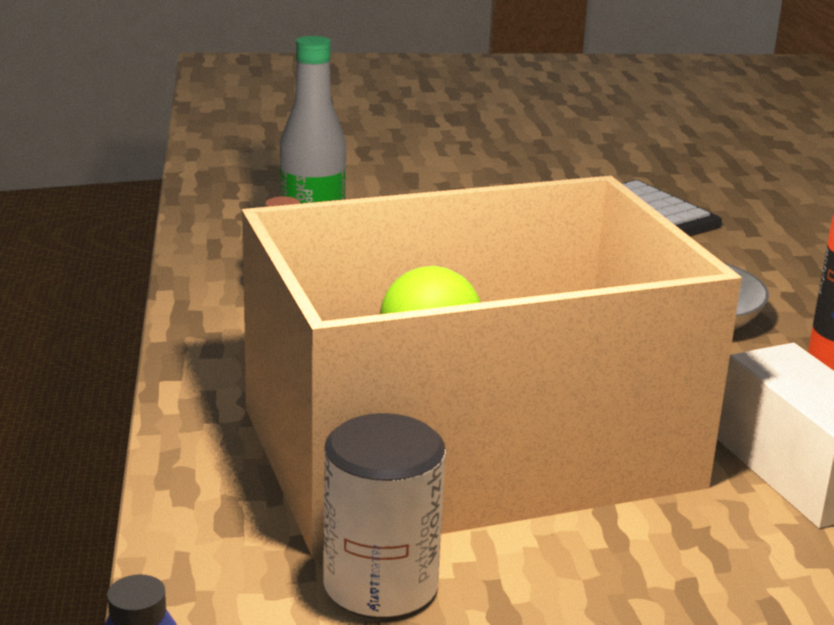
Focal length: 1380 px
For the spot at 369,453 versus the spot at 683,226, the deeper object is the spot at 683,226.
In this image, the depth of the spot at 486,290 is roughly 109.9 cm.
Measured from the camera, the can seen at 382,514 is 82.1 cm away.
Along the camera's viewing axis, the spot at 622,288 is 90.9 cm out.
